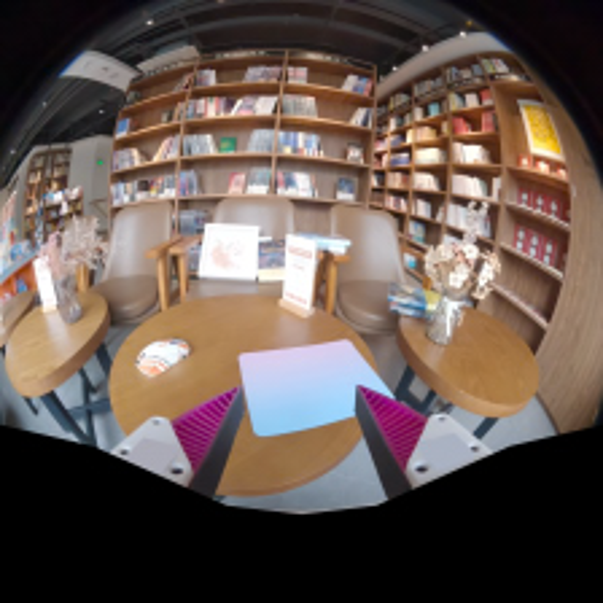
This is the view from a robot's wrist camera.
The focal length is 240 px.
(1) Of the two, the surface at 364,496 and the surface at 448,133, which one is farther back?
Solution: surface at 448,133
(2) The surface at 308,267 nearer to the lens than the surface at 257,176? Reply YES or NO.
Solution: YES.
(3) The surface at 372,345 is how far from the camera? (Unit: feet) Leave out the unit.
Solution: 5.0
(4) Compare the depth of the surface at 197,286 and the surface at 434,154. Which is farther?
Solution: surface at 434,154
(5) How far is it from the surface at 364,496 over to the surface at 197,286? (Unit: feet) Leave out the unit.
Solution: 3.6
